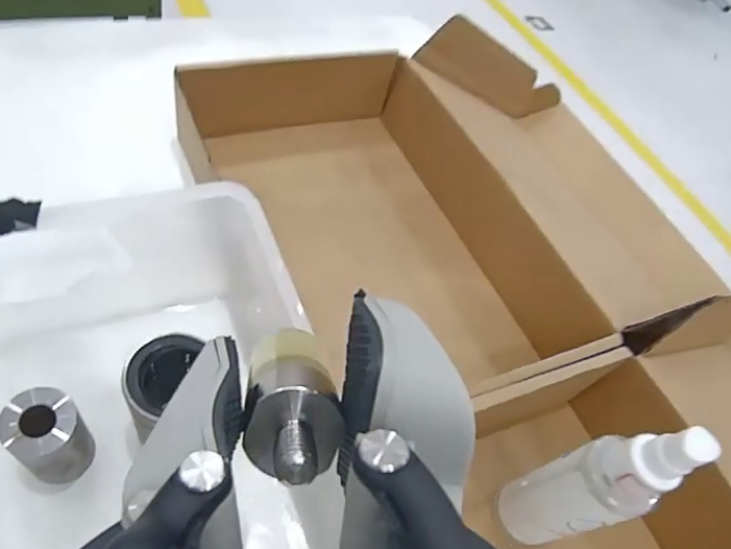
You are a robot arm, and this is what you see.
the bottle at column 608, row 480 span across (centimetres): 4.0
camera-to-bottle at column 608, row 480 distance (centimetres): 22.9
